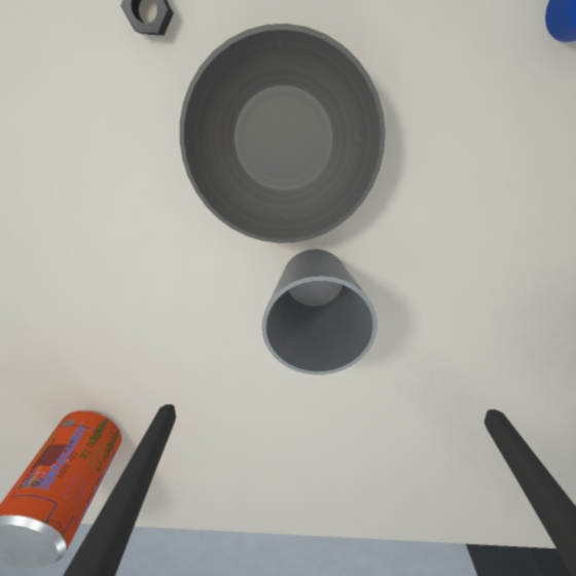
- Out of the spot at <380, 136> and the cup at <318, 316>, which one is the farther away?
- The cup at <318, 316>
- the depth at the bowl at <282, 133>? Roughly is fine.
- 28 cm
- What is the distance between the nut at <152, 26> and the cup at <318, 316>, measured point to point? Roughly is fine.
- 24 cm
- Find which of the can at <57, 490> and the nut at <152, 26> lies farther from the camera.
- The can
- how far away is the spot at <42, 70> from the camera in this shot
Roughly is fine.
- 27 cm
